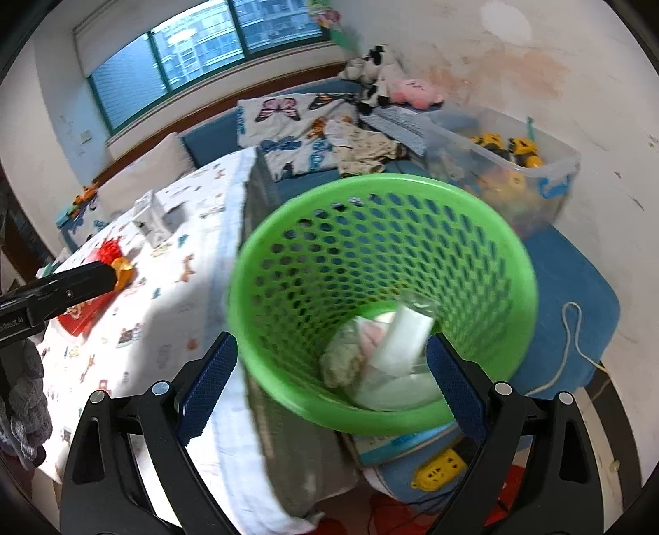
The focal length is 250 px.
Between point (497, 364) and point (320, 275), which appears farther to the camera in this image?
point (320, 275)

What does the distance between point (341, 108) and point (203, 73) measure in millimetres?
1351

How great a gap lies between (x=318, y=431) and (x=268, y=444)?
0.12 metres

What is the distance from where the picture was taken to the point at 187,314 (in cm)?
22.1

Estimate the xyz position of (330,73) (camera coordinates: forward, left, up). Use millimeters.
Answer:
(1250, 5, 1192)

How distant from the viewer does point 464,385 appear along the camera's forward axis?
0.07 metres

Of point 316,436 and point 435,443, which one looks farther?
point 435,443

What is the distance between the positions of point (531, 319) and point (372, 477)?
402 mm

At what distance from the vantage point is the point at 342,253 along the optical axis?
0.35m

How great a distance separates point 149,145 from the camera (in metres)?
1.19

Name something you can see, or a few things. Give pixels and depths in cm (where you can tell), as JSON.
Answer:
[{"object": "butterfly pillow", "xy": [288, 115], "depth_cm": 102.0}, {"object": "green mesh basket", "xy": [288, 264]}, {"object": "white cord", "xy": [567, 344]}, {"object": "yellow power strip", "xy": [440, 469], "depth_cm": 27.1}]

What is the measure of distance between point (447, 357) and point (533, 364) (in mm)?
445

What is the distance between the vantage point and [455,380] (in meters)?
0.08

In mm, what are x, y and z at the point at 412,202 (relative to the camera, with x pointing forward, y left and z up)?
(286, -96, 76)

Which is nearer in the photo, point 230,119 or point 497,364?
point 497,364

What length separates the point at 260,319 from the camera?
0.22 meters

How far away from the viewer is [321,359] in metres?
0.34

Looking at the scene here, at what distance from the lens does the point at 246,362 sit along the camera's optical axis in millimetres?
166
